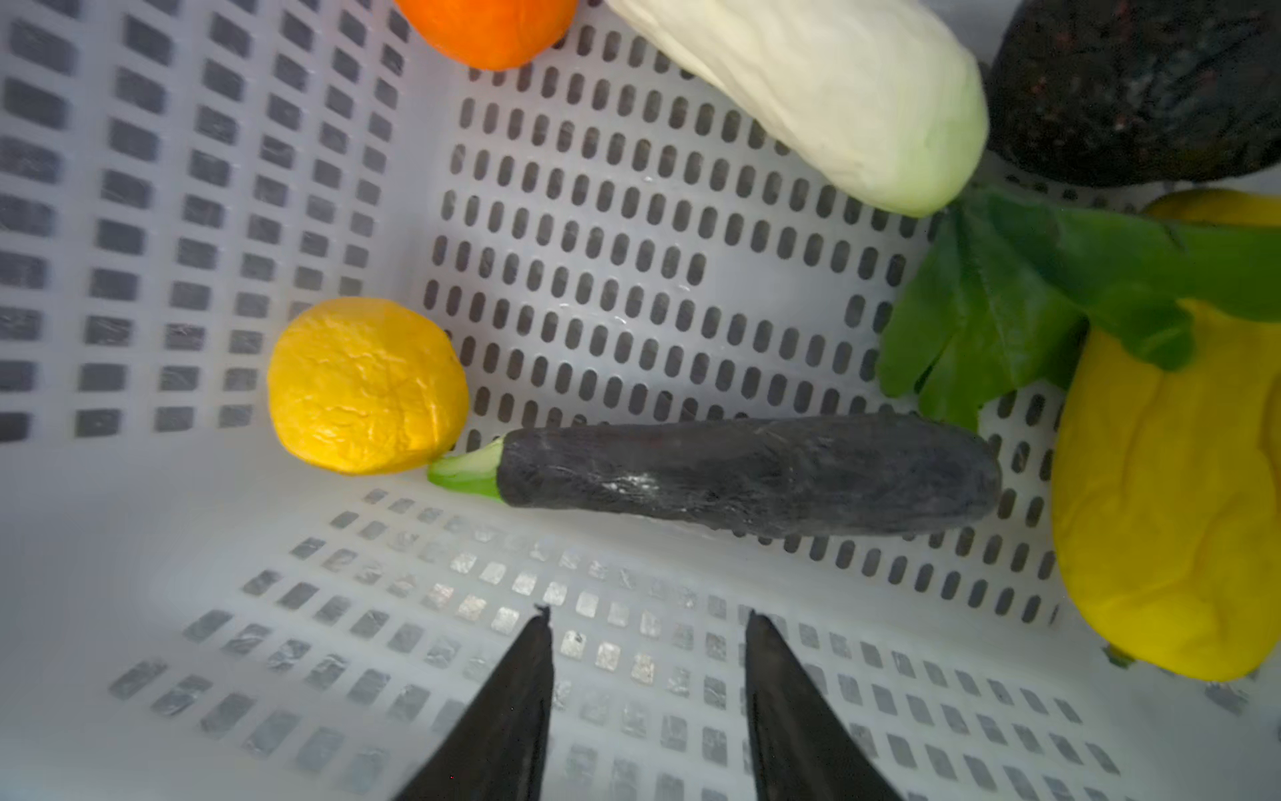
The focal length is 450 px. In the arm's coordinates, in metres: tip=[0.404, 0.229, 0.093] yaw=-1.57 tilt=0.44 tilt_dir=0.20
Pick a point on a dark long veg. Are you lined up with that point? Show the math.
Dark long veg: at (748, 479)
Spot straight below the gripper: (662, 516)
Offset right in the picture ≈ 0.028 m
Offset up in the picture ≈ 0.023 m
Picture right, in the arm's axes = (cos(yaw), sin(yaw)) = (cos(-1.57), sin(-1.57)) = (0.001, -1.000)
Picture up, in the arm's axes = (-sin(yaw), cos(yaw)) = (1.000, 0.001)
Move = offset right × picture right + offset up × picture up = 0.028 × (0.001, -1.000) + 0.023 × (1.000, 0.001) = (0.023, -0.028) m
Target = tip + move = (0.404, 0.229) + (0.023, -0.028) = (0.427, 0.201) m
Length of the move = √(0.023² + (-0.028)²) = 0.036 m
Lined up (within 0.02 m)? 0.036 ≥ 0.02, so no
